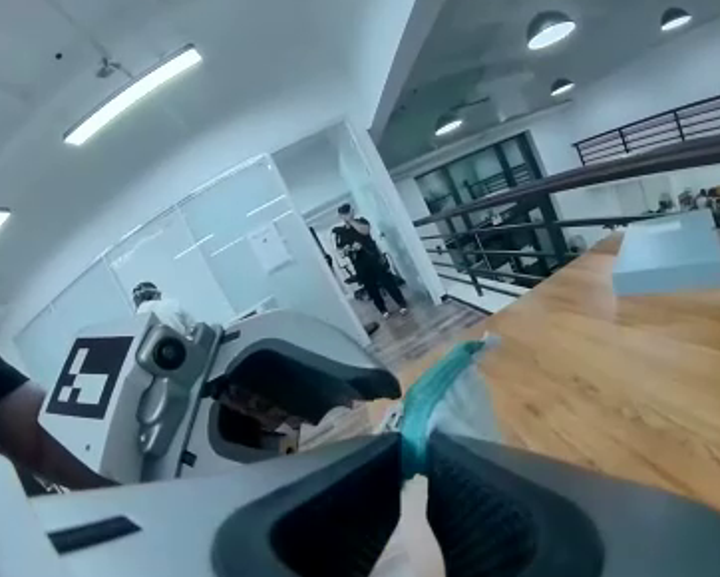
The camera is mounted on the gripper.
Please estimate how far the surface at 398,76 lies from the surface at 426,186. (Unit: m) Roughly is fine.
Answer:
4.2 m.
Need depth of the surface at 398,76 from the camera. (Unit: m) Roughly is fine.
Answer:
2.0 m.
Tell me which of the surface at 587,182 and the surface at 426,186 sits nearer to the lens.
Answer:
The surface at 587,182.
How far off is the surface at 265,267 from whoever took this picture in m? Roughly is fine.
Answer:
3.1 m.
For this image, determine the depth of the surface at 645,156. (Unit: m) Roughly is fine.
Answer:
0.6 m.
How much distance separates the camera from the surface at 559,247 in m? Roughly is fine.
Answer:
1.3 m.
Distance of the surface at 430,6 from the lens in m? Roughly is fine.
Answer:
1.3 m.
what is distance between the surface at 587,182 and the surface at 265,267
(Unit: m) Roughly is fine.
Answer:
2.9 m.
